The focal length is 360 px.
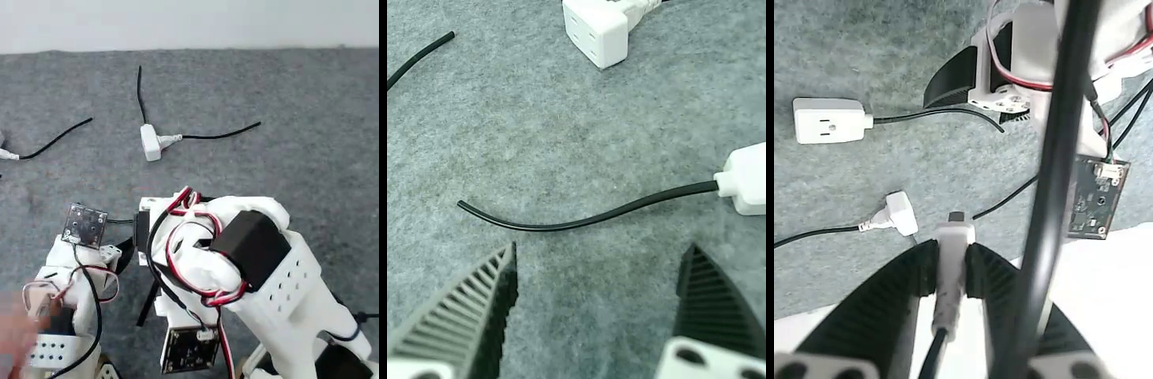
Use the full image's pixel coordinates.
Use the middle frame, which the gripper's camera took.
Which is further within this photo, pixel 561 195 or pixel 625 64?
pixel 625 64

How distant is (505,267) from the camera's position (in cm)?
10.7

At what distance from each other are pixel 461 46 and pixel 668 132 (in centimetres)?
16.0

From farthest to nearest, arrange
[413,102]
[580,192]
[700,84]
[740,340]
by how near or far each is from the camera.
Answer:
[413,102] → [700,84] → [580,192] → [740,340]

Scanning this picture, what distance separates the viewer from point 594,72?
0.223 metres

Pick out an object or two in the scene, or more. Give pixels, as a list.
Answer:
- cord (540, 227)

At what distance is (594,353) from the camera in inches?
5.93

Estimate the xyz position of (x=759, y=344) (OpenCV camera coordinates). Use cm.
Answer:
(3.6, 3.0, 7.2)

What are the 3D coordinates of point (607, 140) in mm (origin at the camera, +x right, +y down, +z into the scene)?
(17, -27, 198)

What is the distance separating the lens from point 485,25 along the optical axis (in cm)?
25.9

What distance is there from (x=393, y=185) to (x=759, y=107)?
0.681ft

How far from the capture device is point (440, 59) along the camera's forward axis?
248 millimetres

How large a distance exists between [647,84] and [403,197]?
0.155 meters

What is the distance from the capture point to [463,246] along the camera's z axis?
0.590 ft

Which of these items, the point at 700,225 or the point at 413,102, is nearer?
the point at 700,225

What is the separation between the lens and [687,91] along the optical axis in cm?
20.6

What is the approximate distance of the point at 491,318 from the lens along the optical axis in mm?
88

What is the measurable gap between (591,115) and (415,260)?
125 mm
